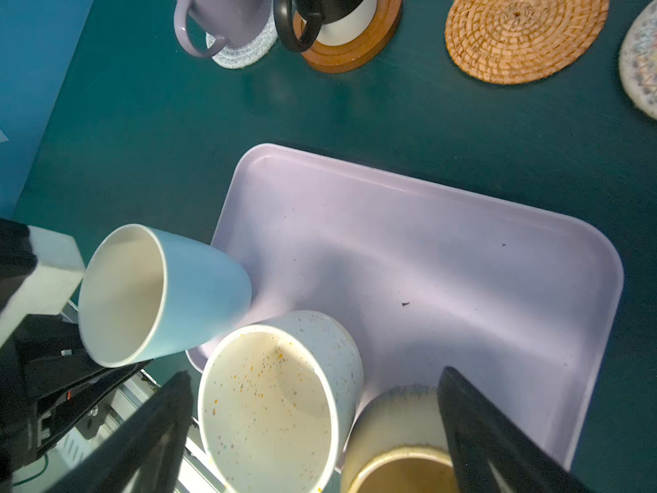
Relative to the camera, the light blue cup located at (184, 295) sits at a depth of seven inches.
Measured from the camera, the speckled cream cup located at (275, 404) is nine inches away.
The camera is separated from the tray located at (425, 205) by nine inches.
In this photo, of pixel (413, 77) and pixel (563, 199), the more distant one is pixel (413, 77).
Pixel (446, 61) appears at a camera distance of nine inches.
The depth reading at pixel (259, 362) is nine inches.
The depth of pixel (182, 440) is four inches.
